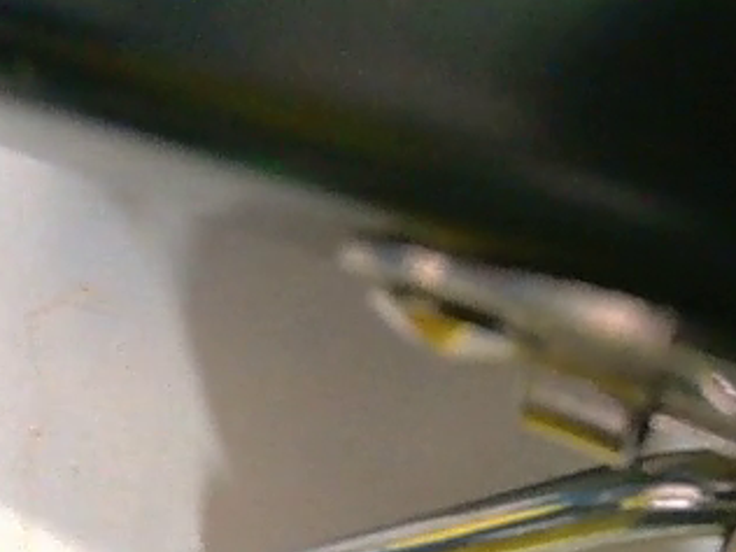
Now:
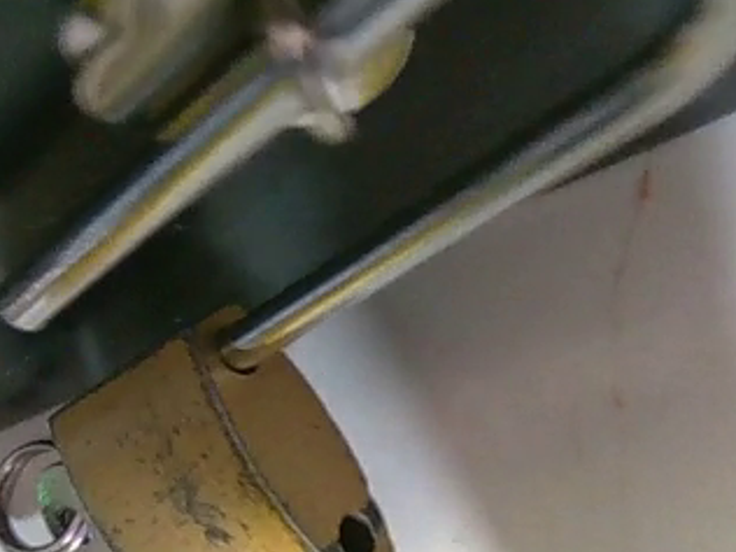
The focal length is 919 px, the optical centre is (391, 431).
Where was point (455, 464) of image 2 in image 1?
out of view
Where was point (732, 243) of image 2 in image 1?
out of view
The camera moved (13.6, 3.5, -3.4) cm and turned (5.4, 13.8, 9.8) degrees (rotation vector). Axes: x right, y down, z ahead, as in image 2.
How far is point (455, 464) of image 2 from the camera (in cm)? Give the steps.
Same point in image 1: out of view, so can't triangulate
Estimated depth ≈ 10.2 cm
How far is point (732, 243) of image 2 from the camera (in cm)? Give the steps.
Same point in image 1: out of view, so can't triangulate
Estimated depth ≈ 9.6 cm
